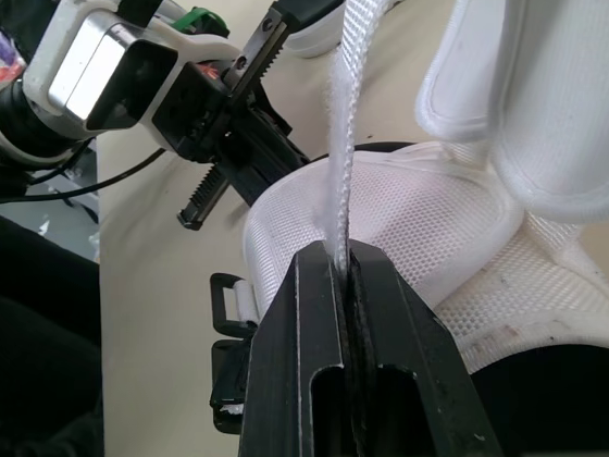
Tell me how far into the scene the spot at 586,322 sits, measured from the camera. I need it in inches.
The camera is 3.6 inches from the spot at 586,322.

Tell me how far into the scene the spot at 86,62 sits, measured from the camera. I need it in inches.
The camera is 6.0 inches from the spot at 86,62.

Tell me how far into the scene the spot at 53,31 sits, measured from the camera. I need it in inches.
The camera is 6.0 inches from the spot at 53,31.

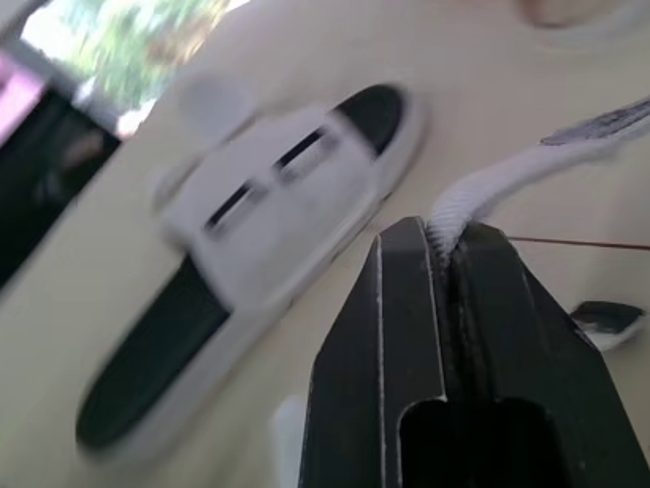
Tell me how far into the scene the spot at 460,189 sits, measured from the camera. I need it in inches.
The camera is 3.7 inches from the spot at 460,189.

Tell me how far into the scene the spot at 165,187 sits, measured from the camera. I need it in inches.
The camera is 15.8 inches from the spot at 165,187.

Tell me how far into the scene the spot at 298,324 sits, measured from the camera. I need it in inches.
The camera is 12.7 inches from the spot at 298,324.

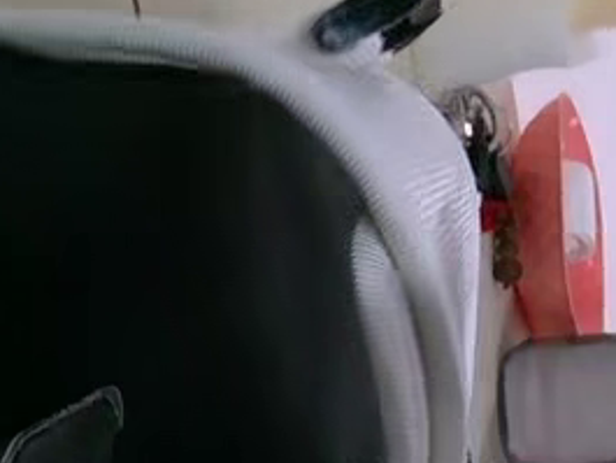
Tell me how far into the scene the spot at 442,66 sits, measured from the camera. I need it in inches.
The camera is 15.7 inches from the spot at 442,66.

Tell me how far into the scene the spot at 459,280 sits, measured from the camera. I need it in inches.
The camera is 4.7 inches from the spot at 459,280.

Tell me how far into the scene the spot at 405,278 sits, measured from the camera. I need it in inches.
The camera is 4.3 inches from the spot at 405,278.

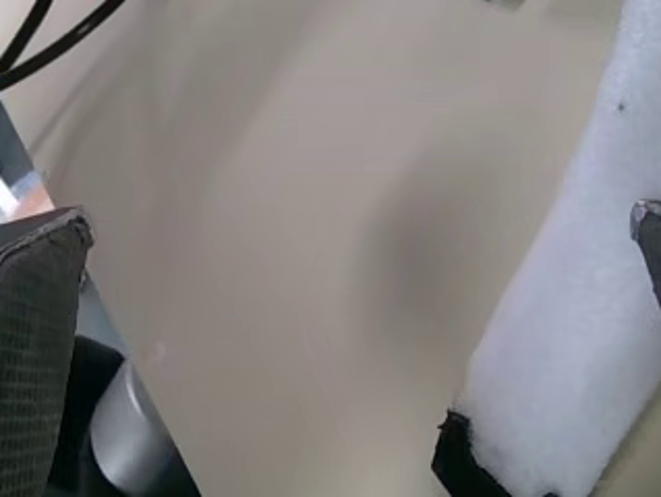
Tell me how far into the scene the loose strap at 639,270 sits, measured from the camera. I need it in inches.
The camera is 4.4 inches from the loose strap at 639,270.

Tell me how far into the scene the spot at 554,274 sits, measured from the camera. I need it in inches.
The camera is 4.7 inches from the spot at 554,274.

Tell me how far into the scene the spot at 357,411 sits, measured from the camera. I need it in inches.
The camera is 6.7 inches from the spot at 357,411.

